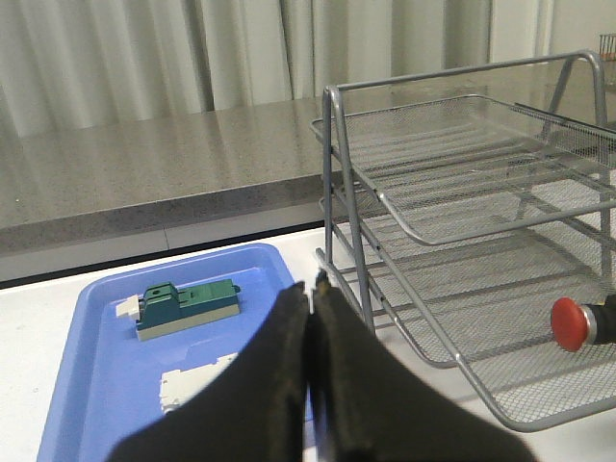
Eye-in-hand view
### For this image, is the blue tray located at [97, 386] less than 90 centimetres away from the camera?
yes

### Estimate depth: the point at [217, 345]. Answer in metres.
0.53 metres

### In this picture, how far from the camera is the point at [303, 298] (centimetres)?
12 centimetres

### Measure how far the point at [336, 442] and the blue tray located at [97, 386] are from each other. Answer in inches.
20 inches

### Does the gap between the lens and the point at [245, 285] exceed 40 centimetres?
yes

